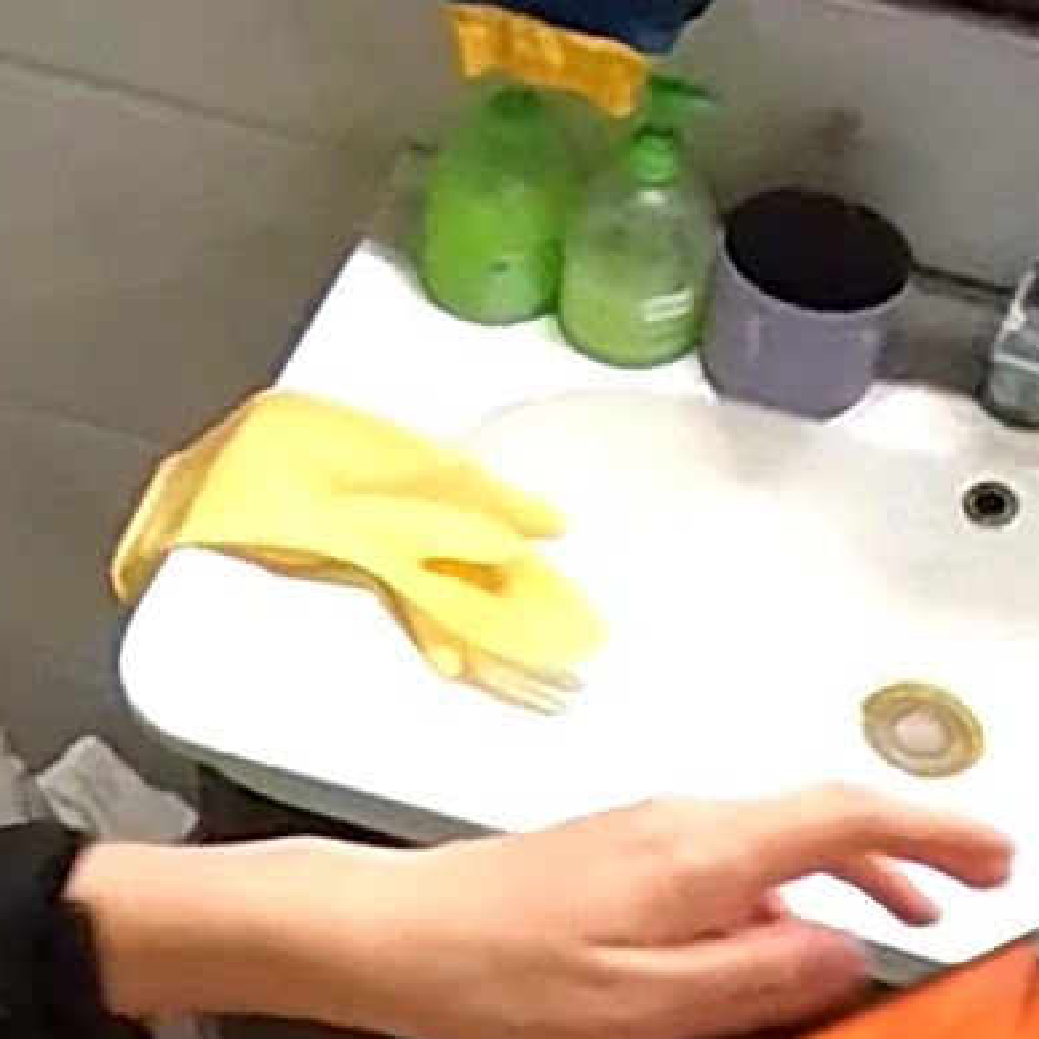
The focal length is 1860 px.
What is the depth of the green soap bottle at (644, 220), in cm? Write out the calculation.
Opposite edges: (668, 75), (617, 369)
Real size ~ 16.8 cm
Size in pixels = sqrt((668 - 617)**2 + (369 - 75)**2) = 298 px
Distance = focal length * real size / size in pixels = 1860 * 16.8 / 298 = 104.9 cm
